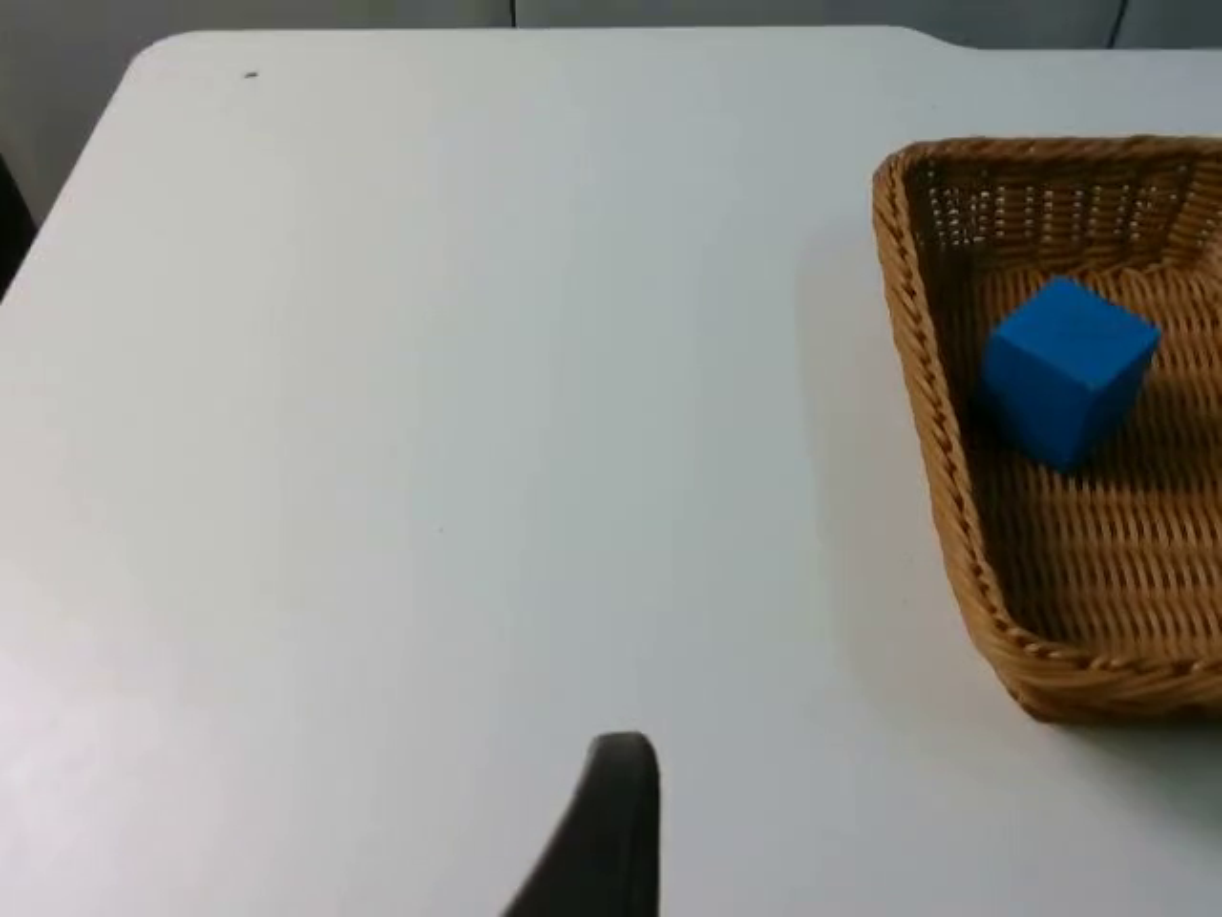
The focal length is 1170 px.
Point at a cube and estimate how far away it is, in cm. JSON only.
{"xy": [1070, 367], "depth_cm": 46.9}
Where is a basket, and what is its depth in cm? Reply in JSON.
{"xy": [928, 402], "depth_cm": 46.5}
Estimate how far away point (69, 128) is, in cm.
90.9
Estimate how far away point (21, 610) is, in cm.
48.3
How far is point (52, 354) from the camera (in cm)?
58.2
